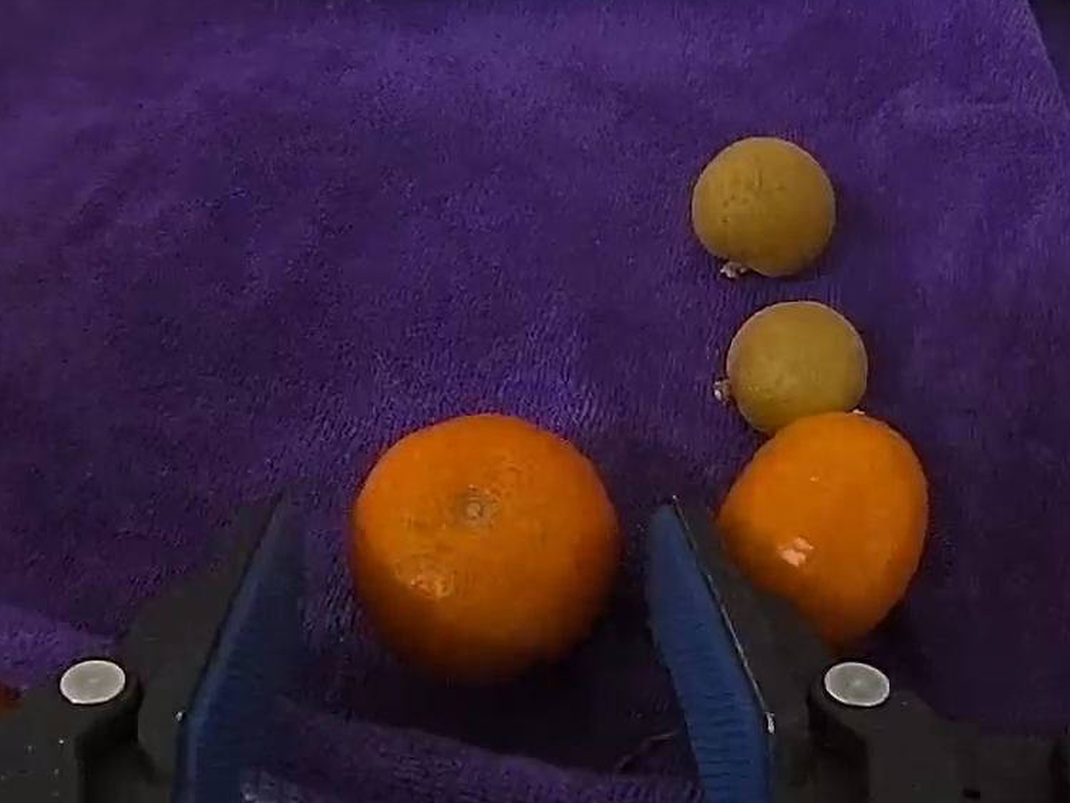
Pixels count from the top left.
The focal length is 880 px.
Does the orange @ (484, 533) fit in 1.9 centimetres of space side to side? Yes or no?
No.

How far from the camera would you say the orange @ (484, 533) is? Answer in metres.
~0.115 metres.

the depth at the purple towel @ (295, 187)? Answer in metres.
~0.205 metres.

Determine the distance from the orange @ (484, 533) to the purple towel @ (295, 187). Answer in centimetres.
~11.5 centimetres.

